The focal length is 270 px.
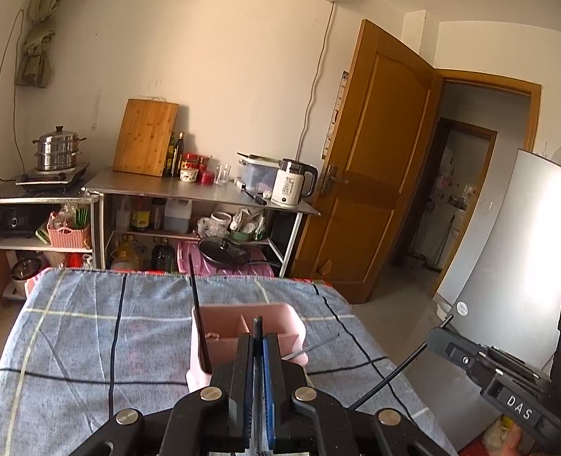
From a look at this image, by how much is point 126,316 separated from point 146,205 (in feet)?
3.763

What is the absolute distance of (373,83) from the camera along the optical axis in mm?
1386

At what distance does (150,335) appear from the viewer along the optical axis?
0.411 metres

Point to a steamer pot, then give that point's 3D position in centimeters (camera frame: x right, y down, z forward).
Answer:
(56,149), at (-106.5, -44.2, 94.8)

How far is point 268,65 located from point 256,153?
1.954ft

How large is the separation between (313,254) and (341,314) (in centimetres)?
108.0

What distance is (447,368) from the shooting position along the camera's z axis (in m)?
0.853

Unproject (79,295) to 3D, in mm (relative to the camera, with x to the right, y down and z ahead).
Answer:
(-414, 125, 435)

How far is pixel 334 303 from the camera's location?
2.262 feet

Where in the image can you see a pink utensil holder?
(268,325)

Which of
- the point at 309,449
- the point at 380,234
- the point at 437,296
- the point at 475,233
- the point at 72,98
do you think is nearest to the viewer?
the point at 309,449

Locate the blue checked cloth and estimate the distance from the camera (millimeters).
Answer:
(87, 358), 311 millimeters

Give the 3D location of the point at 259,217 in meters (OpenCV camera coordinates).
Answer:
(-0.134, -0.067, 1.719)

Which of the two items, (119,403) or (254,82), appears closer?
(119,403)

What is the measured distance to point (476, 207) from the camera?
231.0cm

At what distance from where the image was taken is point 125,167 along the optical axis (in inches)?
53.37

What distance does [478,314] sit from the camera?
2.617 ft

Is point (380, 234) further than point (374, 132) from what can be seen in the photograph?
Yes

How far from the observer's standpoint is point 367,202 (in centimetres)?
171.1

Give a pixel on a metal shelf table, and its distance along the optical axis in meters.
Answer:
[197, 191], 1.316 meters

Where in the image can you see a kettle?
(294, 182)

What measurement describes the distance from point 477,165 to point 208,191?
10.768ft

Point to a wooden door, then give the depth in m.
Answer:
[373,160], 1.597 m
